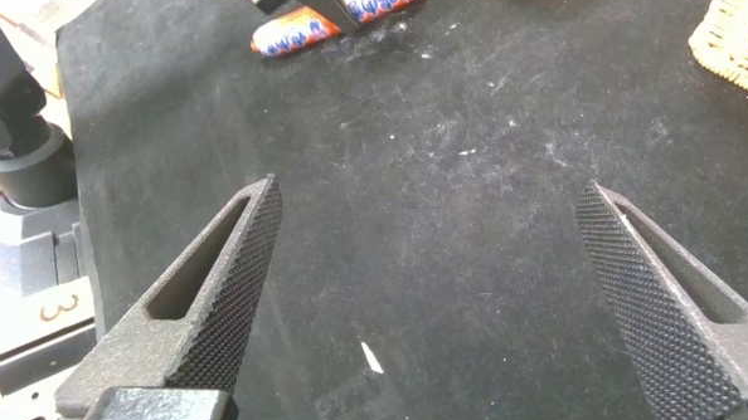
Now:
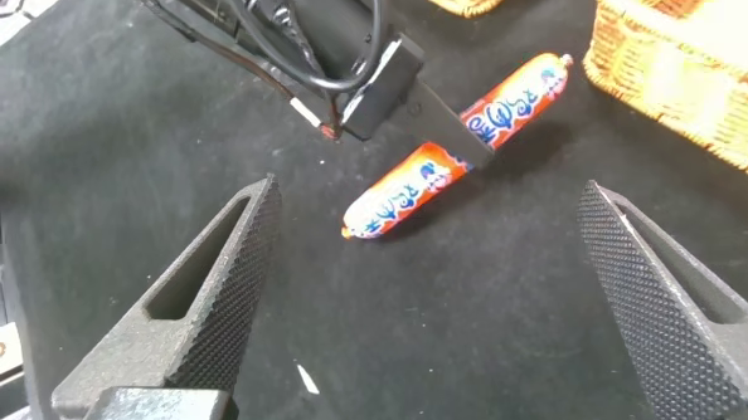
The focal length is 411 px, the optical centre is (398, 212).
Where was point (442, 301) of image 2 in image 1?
[519, 288]
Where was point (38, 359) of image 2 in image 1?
[108, 313]
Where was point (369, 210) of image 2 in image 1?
moved
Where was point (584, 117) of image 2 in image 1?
[689, 100]
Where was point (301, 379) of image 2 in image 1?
[365, 356]
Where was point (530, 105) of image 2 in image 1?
moved
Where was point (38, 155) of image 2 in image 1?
[111, 118]
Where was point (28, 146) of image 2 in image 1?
[102, 109]
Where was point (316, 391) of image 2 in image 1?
[380, 370]
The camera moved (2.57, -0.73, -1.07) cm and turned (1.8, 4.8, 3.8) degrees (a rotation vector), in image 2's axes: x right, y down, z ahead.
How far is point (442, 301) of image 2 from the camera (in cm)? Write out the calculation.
In image 1: (519, 288)
Lens distortion: small
Corrected for the turn = (519, 288) rotated by (-1.8, -4.8, -3.8) degrees = (488, 293)
Disparity in x = 488 - 442 = 46 px
Pixels from centre = 488 - 398 = 90 px
Depth = (focal length · move right - pixels from centre · move ahead) / disparity = (411 · 2.57 - 90 · (-1.07)) / 46 = (1056.27 - (-96.3)) / 46 = 1152.57 / 46 = 25.1 cm
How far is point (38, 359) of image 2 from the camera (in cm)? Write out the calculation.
In image 1: (108, 313)
Lens distortion: small
Corrected for the turn = (108, 313) rotated by (-1.8, -4.8, -3.8) degrees = (59, 356)
Disparity in x = 59 - 38 = 21 px
Pixels from centre = 59 - 398 = -339 px
Depth = (focal length · move right - pixels from centre · move ahead) / disparity = (411 · 2.57 - (-339) · (-1.07)) / 21 = (1056.27 - 362.73) / 21 = 693.54 / 21 = 33.0 cm
